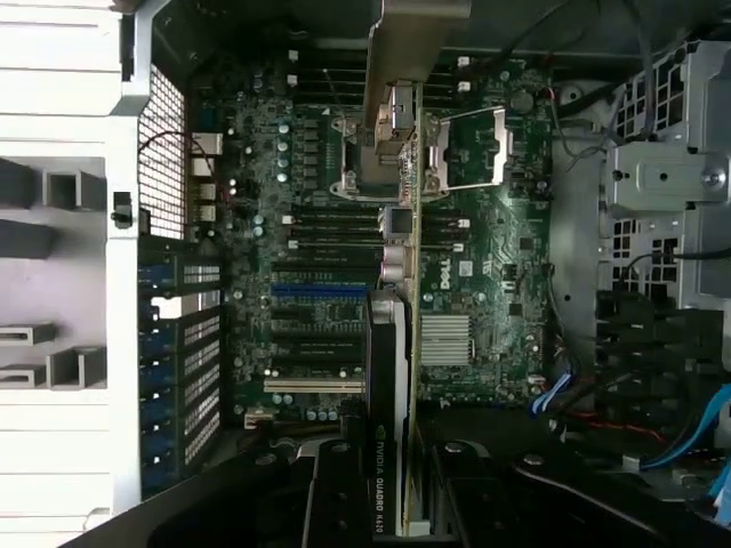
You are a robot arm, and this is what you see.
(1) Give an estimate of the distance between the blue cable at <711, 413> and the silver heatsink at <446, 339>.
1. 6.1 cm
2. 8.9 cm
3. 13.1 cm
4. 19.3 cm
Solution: 4
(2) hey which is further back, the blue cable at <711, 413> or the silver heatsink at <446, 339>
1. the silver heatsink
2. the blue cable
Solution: 1
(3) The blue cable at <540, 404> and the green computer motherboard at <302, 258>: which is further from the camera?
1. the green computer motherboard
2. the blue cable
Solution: 1
